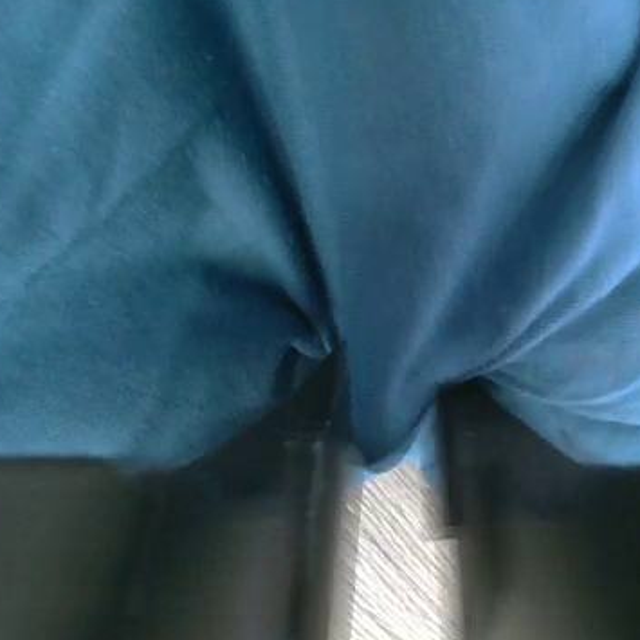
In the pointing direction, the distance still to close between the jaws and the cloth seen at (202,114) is 2.7cm.
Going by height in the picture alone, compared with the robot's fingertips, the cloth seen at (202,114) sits higher.
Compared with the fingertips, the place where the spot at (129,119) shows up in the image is higher.
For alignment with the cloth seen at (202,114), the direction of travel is left.
